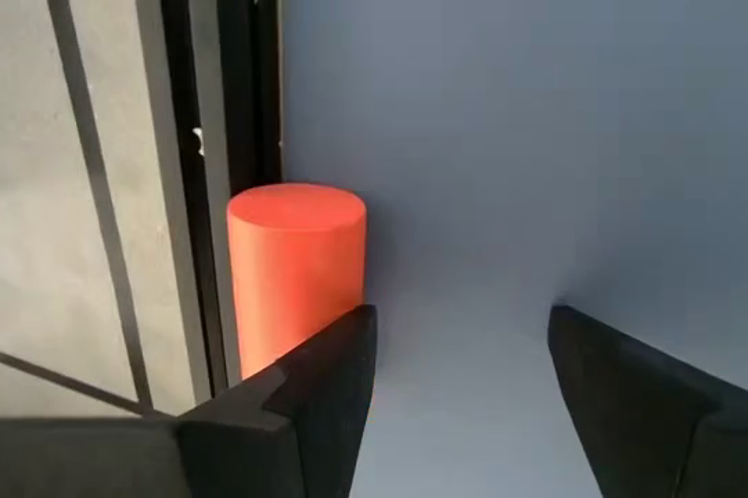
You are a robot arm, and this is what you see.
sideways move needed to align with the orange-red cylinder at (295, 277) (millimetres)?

left: 37 mm

